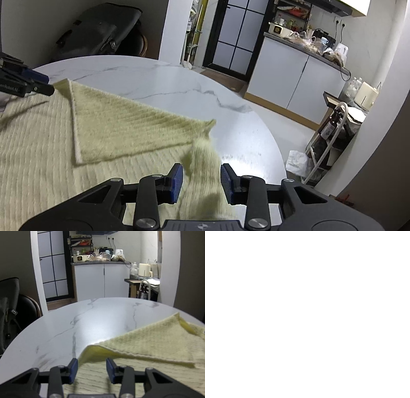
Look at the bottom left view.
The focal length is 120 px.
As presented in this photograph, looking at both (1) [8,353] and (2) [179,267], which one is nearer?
(1) [8,353]

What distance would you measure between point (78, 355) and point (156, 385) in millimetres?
158

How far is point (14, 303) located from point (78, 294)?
1543mm

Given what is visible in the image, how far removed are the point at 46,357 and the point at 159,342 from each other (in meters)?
0.22

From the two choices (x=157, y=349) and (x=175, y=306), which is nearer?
(x=157, y=349)

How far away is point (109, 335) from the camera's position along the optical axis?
24.9cm

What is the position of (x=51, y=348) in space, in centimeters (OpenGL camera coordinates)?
(-9.5, -6.2, -20.9)

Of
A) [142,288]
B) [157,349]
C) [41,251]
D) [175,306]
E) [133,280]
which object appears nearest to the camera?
[157,349]

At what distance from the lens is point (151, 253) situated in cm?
216.7

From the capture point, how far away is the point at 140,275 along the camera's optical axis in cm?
212.5

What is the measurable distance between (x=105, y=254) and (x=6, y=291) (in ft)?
6.09

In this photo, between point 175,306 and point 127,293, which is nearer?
point 175,306

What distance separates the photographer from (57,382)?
0.07m

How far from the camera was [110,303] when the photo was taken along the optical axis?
40.5cm

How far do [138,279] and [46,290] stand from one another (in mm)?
1751

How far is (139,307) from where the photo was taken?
38.9 cm

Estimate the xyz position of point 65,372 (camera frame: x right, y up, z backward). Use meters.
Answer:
(-0.035, -0.054, -0.101)

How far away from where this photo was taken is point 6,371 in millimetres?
146

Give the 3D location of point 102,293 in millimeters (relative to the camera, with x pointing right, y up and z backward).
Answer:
(3, 376, -2124)

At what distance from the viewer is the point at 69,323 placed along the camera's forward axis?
0.956 ft

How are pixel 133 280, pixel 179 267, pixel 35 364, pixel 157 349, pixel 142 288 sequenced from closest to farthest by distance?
pixel 35 364 < pixel 157 349 < pixel 179 267 < pixel 142 288 < pixel 133 280

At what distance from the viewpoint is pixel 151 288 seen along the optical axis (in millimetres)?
1248

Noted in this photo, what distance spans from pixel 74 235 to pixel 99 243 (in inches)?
20.48
